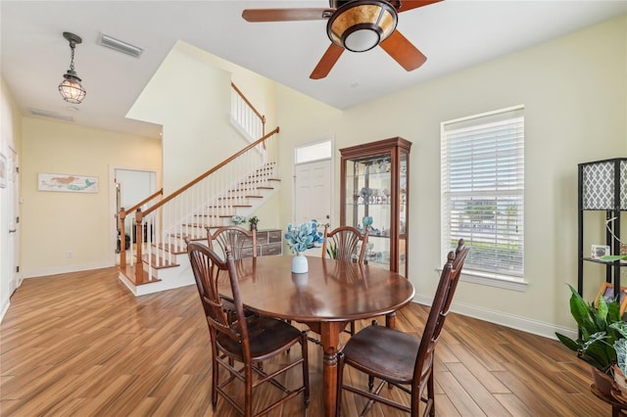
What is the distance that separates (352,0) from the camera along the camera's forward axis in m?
1.29

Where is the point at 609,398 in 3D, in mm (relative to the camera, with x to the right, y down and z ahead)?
(1413, 909, 1267)

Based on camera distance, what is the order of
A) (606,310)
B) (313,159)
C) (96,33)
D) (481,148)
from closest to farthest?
(606,310), (96,33), (481,148), (313,159)

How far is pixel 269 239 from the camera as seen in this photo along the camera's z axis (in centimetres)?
487

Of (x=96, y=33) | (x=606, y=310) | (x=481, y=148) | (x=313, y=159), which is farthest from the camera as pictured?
(x=313, y=159)

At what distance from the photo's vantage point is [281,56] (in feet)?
8.70

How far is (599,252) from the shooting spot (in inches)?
84.9

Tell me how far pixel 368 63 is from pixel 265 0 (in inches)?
49.5

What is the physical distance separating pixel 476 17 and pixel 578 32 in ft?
3.39

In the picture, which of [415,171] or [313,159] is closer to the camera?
[415,171]

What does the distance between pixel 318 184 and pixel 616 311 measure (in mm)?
3575

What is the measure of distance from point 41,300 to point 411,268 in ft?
15.8

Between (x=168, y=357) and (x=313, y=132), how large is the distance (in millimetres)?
3729

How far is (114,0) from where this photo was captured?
1.96 metres

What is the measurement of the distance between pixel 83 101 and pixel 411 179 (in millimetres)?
4756

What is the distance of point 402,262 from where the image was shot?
3.31 metres

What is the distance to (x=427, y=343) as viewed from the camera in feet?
3.85

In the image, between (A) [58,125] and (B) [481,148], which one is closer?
(B) [481,148]

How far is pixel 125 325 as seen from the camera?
2.73m

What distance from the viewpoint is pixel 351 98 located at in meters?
3.70

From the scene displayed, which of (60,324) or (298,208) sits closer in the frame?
(60,324)

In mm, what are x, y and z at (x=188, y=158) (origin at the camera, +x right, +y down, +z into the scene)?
(-2517, -1017, 5352)

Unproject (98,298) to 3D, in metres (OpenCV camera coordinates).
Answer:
(-2.86, 1.19, 3.54)
